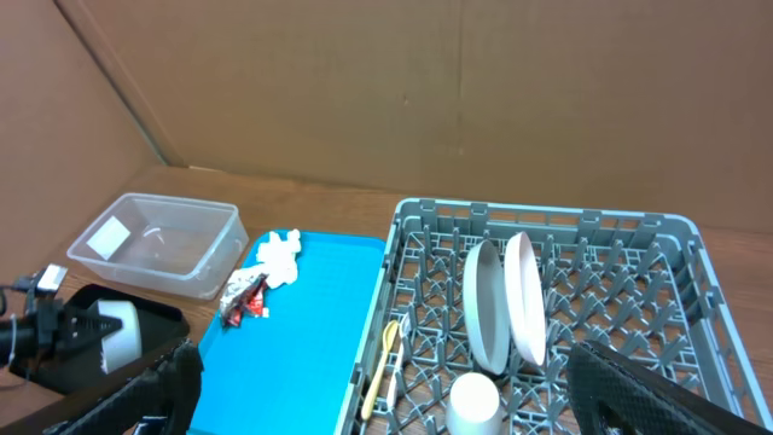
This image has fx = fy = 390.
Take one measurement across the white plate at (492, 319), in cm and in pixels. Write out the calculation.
Physical size ~ 16.8 cm
Edge pixels: (478, 245), (492, 372)
Size in pixels = sqrt((492 - 478)**2 + (372 - 245)**2) = 128 px
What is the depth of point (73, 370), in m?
0.70
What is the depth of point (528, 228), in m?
0.70
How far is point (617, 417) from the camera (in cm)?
7.8
